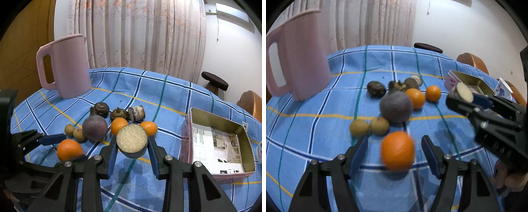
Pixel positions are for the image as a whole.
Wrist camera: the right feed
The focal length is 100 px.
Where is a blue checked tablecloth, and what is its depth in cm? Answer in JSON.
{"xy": [315, 130], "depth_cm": 12.6}
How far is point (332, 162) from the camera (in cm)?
6.0
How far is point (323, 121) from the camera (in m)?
0.141
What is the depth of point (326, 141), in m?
0.119
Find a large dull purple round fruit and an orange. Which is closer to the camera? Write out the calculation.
Large dull purple round fruit: pixel (396, 108), depth ≈ 13.0 cm
Orange: pixel (398, 150), depth ≈ 9.0 cm
Compare the depths: 9.0 < 13.0
Closer: orange
